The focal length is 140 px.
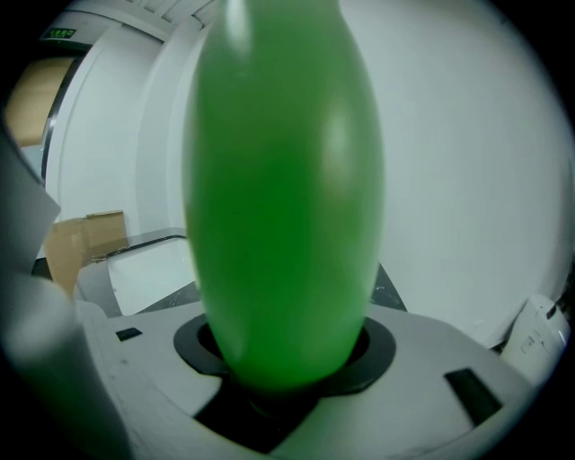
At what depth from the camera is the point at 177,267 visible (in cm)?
40.9

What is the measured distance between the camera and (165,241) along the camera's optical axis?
0.449 metres

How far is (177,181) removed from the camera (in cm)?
59.9

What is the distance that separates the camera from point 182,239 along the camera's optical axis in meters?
0.480

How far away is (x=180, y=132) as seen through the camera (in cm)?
53.8

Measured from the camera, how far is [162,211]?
0.643 m

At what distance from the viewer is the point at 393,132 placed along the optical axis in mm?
271

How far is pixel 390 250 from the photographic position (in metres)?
0.337

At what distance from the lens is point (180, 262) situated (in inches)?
16.73

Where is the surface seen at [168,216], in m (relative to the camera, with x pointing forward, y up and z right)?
(0.681, 0.080, -0.710)

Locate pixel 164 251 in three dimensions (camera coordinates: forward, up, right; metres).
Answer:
(0.416, -0.083, -0.456)

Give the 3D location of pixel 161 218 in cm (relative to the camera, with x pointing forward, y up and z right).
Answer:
(64.1, 6.2, -73.1)
